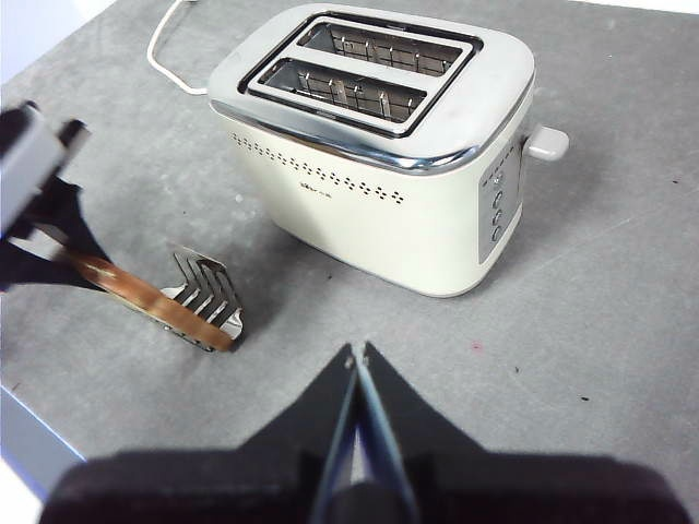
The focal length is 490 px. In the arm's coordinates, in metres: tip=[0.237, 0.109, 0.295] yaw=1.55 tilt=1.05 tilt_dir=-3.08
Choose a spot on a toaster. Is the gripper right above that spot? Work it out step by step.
Toaster: at (382, 163)
Spot straight below the gripper: below the picture
Offset right in the picture ≈ 0.001 m
Offset up in the picture ≈ 0.200 m
Picture right, in the arm's axes = (cos(yaw), sin(yaw)) = (cos(1.55), sin(1.55)) = (0.021, 1.000)
Picture up, in the arm's axes = (-sin(yaw), cos(yaw)) = (-1.000, 0.021)
Move = offset right · picture right + offset up · picture up = 0.001 · (0.021, 1.000) + 0.200 · (-1.000, 0.021) = (-0.200, 0.005) m
Goal = tip + move = (0.237, 0.109) + (-0.200, 0.005) = (0.037, 0.114) m
Length of the move = √((-0.200)² + 0.005²) = 0.200 m
Lined up (within 0.02 m)? 0.200 ≥ 0.02, so no
